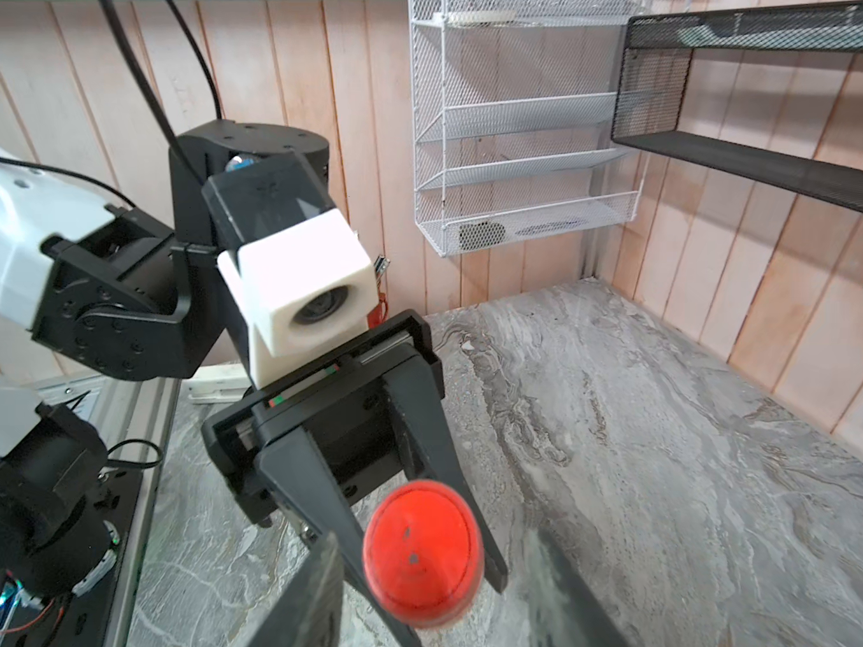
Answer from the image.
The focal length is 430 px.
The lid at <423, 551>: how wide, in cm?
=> 3.3
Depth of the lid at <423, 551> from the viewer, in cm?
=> 11.7
